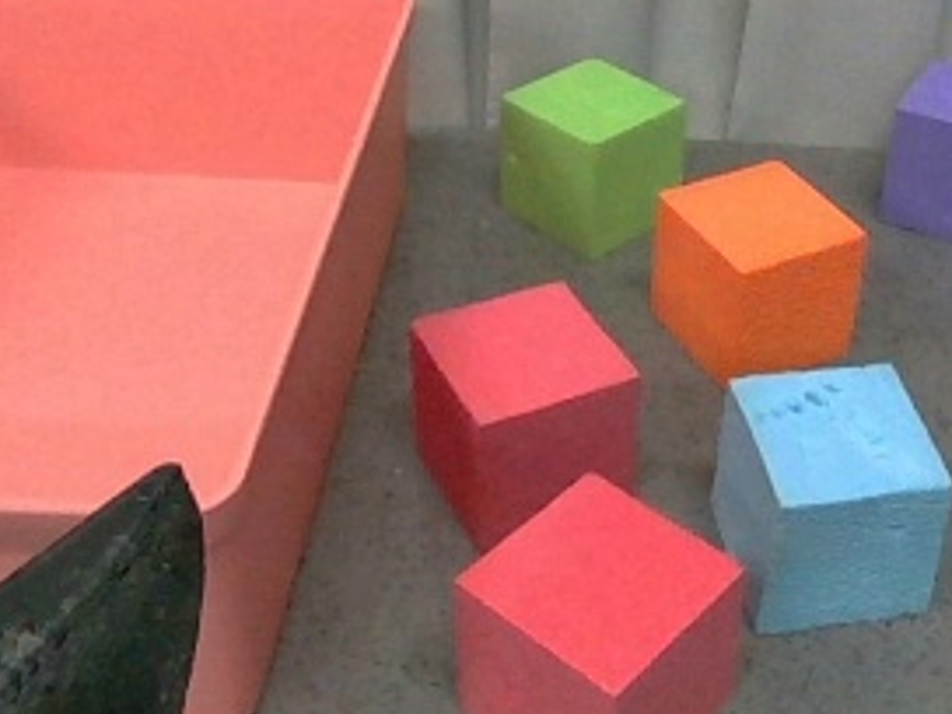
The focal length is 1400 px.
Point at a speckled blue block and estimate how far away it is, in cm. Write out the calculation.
Pixel: (831, 491)
Edge pixels: (821, 372), (846, 619)
Size in pixels = √((846 - 821)² + (619 - 372)²) = 248 px
True size ≈ 8.0 cm
Distance from the camera = focal length × true size / size in pixels = 1400 × 8.0 / 248 = 45.2 cm
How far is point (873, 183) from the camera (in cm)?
69.5
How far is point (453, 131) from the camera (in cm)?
71.6
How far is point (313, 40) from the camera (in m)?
0.631
